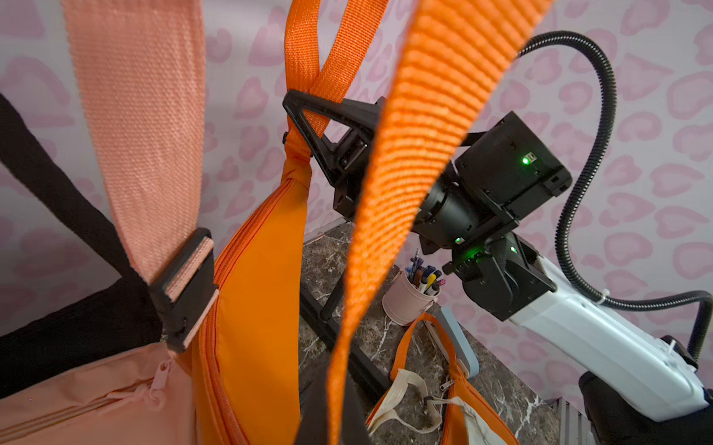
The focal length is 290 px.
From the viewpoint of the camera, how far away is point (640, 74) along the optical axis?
1.880 ft

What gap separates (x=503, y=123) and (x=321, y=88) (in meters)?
0.149

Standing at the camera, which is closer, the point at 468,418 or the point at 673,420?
the point at 673,420

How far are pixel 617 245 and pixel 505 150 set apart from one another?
61.0cm

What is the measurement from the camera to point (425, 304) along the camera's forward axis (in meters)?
0.689

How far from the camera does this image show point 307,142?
24.0cm

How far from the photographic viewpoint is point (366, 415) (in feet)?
1.753

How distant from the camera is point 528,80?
65.6 cm

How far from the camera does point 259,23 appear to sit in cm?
36.4

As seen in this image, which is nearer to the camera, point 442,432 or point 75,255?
point 75,255

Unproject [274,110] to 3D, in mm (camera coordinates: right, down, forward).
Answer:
(-139, -176, 471)

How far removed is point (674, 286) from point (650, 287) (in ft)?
0.108

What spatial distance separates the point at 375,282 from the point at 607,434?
378 mm

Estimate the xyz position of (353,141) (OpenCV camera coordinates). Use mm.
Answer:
(-4, -62, 236)

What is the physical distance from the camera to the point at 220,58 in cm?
34.9

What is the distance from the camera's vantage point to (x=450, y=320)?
726mm

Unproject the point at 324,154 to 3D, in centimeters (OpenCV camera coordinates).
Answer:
(-2.9, -5.5, 24.3)

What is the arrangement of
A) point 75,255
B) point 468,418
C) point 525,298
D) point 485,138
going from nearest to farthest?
point 485,138 < point 525,298 < point 75,255 < point 468,418

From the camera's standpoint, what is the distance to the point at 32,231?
0.294 m

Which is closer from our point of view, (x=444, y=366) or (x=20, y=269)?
(x=20, y=269)

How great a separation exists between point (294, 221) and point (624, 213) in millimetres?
715

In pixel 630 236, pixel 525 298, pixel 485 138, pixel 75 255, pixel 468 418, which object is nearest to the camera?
pixel 485 138

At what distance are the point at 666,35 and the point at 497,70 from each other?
0.737 m
